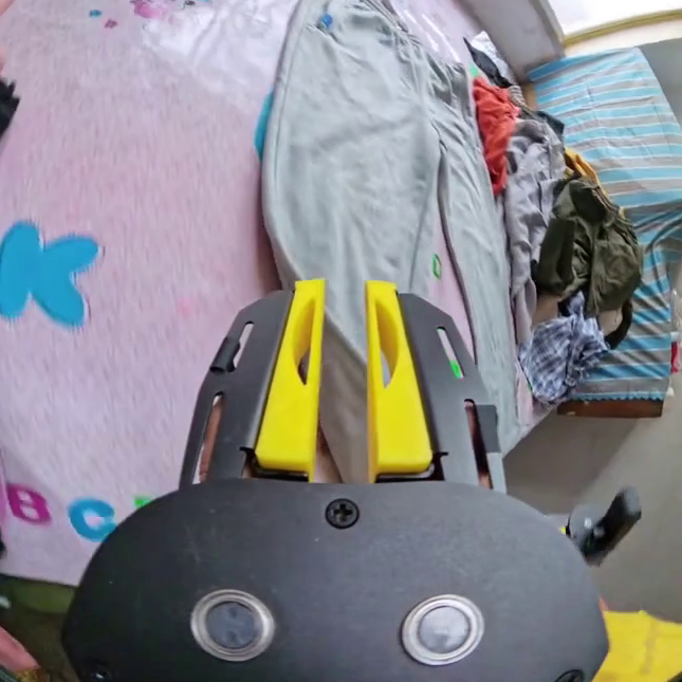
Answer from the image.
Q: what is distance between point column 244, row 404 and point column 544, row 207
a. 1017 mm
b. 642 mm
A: a
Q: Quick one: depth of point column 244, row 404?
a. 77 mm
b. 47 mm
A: a
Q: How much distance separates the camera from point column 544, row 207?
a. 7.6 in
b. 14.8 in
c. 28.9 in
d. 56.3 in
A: c
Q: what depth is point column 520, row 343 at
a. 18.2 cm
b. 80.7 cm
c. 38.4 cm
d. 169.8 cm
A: b
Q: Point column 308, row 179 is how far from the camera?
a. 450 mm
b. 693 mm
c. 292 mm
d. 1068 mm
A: c
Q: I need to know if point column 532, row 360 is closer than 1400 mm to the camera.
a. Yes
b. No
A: a
